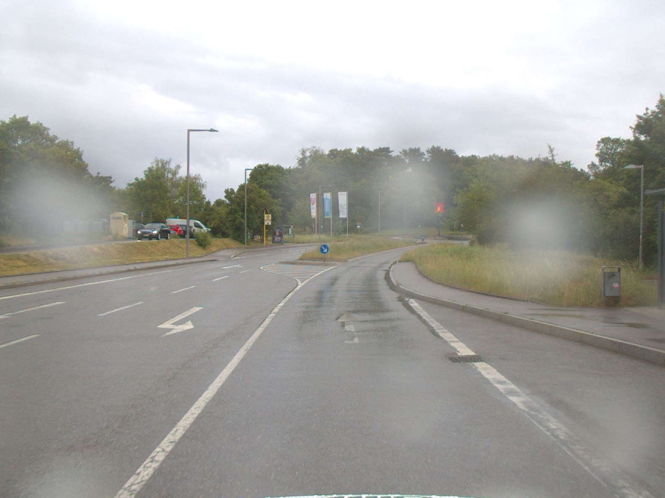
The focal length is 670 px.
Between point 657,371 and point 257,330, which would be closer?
point 657,371

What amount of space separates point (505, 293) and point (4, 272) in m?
17.3

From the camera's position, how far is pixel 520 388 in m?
7.32

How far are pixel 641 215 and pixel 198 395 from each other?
89.7ft

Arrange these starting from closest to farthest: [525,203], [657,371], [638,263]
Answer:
1. [657,371]
2. [638,263]
3. [525,203]

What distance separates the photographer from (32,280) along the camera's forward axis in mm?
21370

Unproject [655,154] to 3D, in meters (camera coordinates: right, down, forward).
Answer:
(15.19, -4.25, 31.42)

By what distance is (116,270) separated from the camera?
28572 millimetres

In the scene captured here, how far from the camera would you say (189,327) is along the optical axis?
12214mm

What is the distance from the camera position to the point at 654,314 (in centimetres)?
1276

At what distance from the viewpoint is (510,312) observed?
1399 centimetres

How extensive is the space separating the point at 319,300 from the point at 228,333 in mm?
31540

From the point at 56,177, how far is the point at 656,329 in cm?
4427

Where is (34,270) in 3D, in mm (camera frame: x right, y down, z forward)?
(-11059, 762, 25220)

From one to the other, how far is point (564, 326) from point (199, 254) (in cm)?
3852

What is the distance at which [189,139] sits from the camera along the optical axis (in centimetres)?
4456

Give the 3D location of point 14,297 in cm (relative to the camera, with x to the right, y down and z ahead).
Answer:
(-764, 112, 1637)

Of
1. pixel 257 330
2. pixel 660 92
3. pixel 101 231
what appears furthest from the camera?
pixel 101 231

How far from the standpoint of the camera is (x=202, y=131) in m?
44.6

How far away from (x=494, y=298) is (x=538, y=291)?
109cm

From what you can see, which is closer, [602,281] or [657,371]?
[657,371]

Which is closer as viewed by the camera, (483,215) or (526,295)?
(526,295)

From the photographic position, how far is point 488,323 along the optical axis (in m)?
13.2
